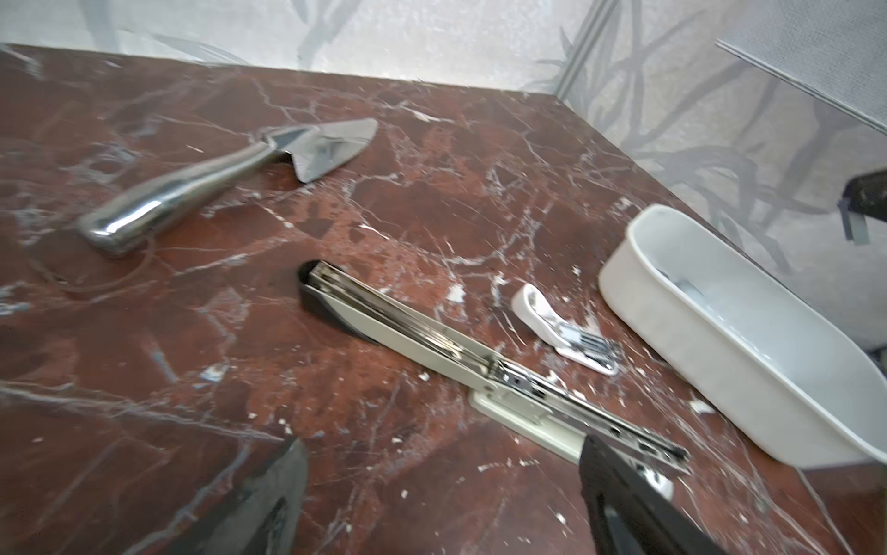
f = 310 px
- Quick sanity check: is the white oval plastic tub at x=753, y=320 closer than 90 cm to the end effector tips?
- yes
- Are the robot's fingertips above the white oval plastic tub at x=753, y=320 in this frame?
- no
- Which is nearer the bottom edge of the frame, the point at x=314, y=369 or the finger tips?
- the finger tips
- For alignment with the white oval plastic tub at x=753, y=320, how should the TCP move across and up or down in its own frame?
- 35.7 cm to the right, 11.3 cm down
